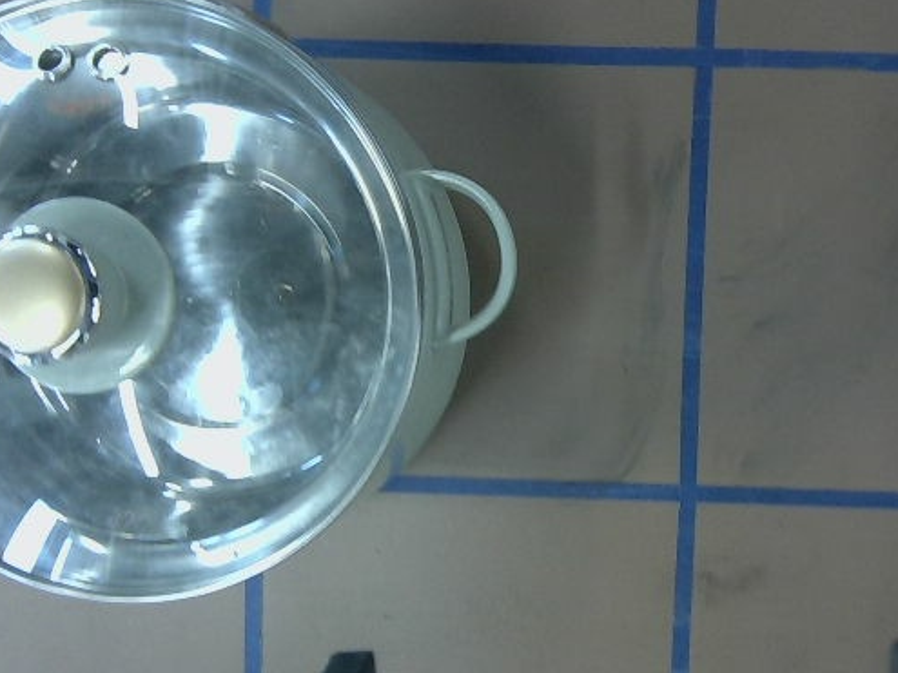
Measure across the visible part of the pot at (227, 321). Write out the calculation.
Real size ≈ 22.3 cm
Edge pixels: (247, 15), (247, 575)
Size in the image = 575 − 15 = 560 px
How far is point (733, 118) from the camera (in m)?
0.46
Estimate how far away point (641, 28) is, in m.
0.45
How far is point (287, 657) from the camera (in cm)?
48.1
